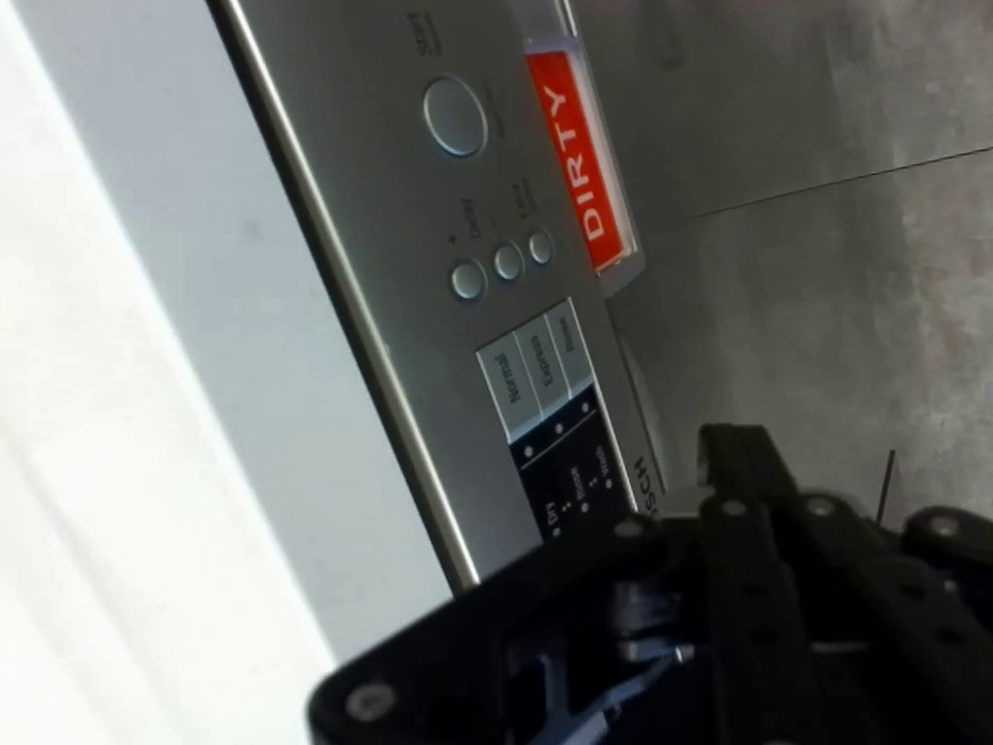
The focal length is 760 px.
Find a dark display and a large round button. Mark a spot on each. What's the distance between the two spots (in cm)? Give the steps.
Dark display: pixel (571, 470), depth ≈ 23.9 cm
Large round button: pixel (455, 117), depth ≈ 20.6 cm
Difference across the image ≈ 10.4 cm
Depth difference = 23.9 − 20.6 = 3.3 cm
Straight-line distance = √(difference across the image² + depth difference²) = √(10.4² + 3.3²) = 10.9 cm
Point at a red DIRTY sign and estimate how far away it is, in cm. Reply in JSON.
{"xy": [580, 161], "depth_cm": 27.3}
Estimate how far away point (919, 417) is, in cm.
95.4
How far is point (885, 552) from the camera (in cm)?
11.1
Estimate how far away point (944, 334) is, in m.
0.91
